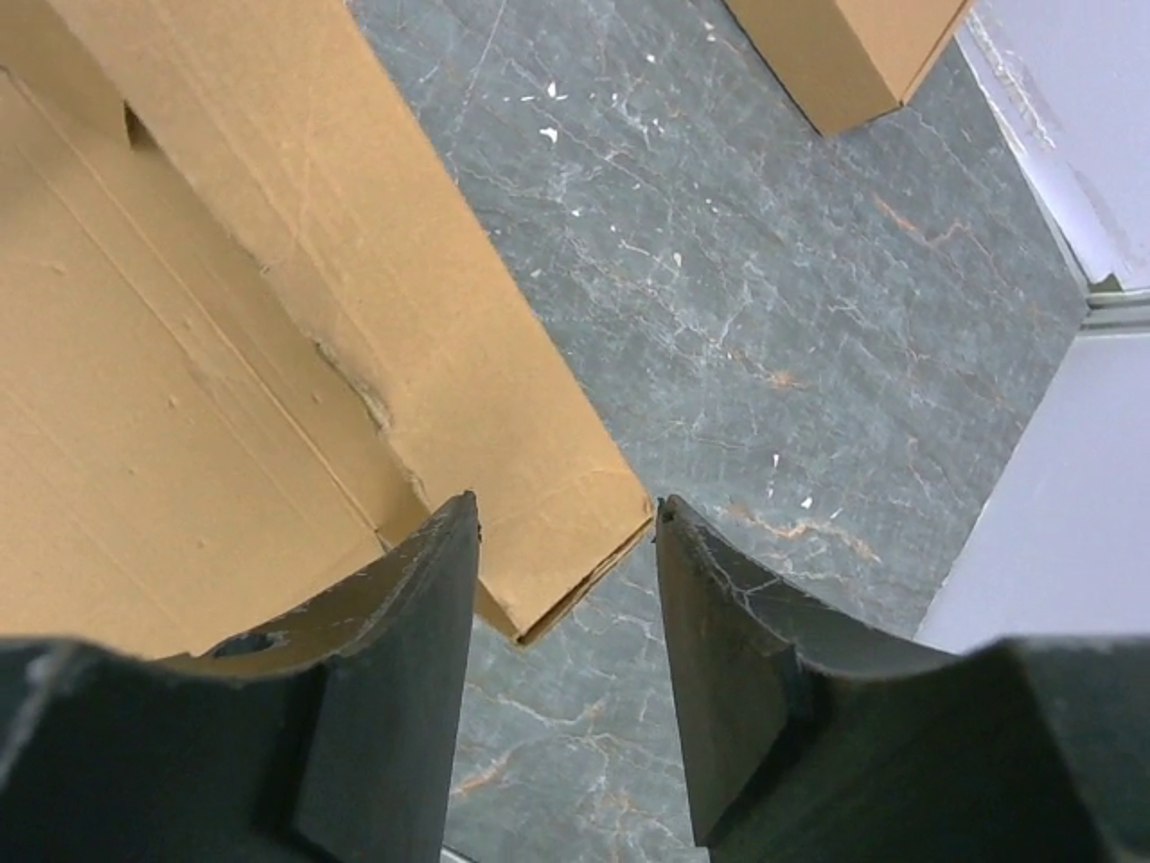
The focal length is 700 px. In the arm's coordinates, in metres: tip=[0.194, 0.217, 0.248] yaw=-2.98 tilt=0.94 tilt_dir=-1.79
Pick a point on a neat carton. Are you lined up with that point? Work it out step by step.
Neat carton: at (274, 346)
Going straight down, the gripper lands at: (472, 485)
Offset right in the picture ≈ -0.037 m
Offset up in the picture ≈ 0.051 m
Picture right, in the arm's axes = (cos(yaw), sin(yaw)) = (cos(-2.98), sin(-2.98)) = (-0.987, -0.161)
Picture up, in the arm's axes = (-sin(yaw), cos(yaw)) = (0.161, -0.987)
Move = offset right × picture right + offset up × picture up = -0.037 × (-0.987, -0.161) + 0.051 × (0.161, -0.987) = (0.045, -0.044) m
New position = tip + move = (0.194, 0.217) + (0.045, -0.044) = (0.239, 0.173) m
Length of the move = √(0.045² + (-0.044)²) = 0.063 m
Lined up (within 0.02 m)? 0.063 ≥ 0.02, so no
